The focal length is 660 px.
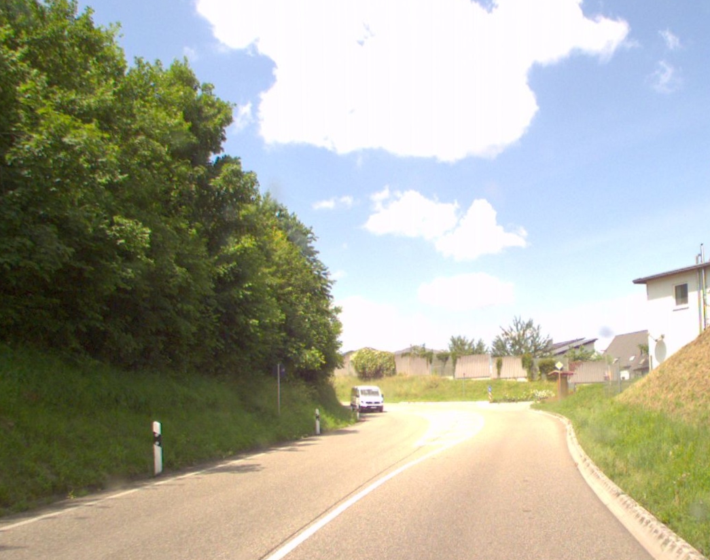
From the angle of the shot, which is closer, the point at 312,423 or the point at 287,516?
the point at 287,516

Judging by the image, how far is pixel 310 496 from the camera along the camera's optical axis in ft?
31.8

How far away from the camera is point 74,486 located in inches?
461

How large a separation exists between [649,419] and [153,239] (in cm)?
1437

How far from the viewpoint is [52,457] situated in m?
12.1

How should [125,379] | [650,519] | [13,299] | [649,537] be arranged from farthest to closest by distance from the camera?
[125,379], [13,299], [650,519], [649,537]

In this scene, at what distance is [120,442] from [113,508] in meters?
5.75

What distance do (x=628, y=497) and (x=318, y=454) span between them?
10.4 metres

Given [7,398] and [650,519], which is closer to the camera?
[650,519]

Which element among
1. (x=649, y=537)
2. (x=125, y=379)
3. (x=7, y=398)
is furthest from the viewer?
(x=125, y=379)

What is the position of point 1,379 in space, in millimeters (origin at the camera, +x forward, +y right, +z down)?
(13206, -6311, 1916)

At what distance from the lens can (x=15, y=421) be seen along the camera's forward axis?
12340 mm

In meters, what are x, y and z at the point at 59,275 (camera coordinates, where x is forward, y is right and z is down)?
(15.63, -6.14, 0.04)

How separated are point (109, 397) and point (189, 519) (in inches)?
352

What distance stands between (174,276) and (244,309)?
5.39m

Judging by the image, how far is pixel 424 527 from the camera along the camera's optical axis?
7.20 metres

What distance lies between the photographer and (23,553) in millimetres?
6631

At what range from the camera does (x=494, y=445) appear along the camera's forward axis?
18.3 meters

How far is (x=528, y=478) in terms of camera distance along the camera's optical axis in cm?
1112

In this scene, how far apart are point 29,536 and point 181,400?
41.2 ft

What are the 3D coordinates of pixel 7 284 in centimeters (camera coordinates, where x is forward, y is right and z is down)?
(1459, -669, 22)

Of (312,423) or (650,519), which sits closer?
(650,519)

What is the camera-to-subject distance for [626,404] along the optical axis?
1936cm
